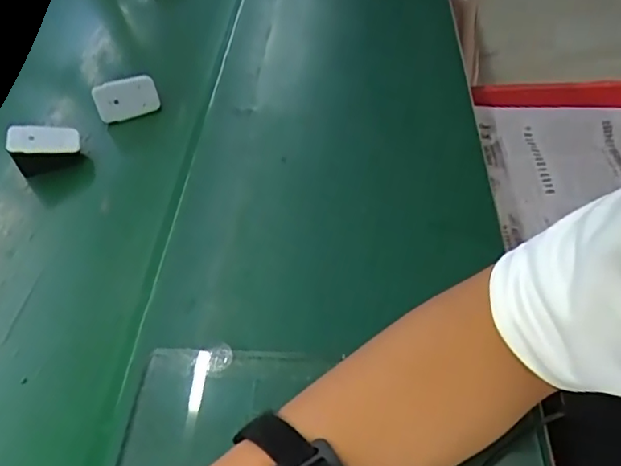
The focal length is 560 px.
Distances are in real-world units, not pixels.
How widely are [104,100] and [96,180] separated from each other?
10.0 centimetres

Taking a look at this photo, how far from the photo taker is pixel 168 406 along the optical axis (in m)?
0.382

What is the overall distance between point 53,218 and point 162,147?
146 mm

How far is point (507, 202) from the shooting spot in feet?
2.527

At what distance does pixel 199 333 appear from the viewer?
44.8 centimetres

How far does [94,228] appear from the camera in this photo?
549 millimetres

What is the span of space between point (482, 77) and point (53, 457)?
1731mm

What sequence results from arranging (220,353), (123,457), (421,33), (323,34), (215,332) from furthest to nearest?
1. (323,34)
2. (421,33)
3. (215,332)
4. (220,353)
5. (123,457)

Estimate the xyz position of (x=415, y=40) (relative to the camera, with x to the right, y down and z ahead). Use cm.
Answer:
(14.4, -26.4, 76.8)

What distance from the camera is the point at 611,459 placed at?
38.9 centimetres

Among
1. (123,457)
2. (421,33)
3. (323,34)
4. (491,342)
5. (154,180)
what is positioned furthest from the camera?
(323,34)

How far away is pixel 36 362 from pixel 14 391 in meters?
0.026

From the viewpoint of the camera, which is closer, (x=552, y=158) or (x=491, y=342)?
(x=491, y=342)

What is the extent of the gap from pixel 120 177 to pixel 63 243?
106mm

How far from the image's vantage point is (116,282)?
499 millimetres

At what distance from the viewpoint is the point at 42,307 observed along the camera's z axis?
48.4cm

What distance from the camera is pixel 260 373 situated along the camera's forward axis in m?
0.401

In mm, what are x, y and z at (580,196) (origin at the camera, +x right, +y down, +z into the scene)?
(376, -51, 780)

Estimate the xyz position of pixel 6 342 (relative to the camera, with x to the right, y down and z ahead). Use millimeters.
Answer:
(-249, 90, 457)

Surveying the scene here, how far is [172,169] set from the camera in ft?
1.929

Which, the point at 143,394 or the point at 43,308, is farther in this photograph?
the point at 43,308

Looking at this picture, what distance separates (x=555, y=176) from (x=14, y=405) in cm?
71.2

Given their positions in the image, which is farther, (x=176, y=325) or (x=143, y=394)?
(x=176, y=325)
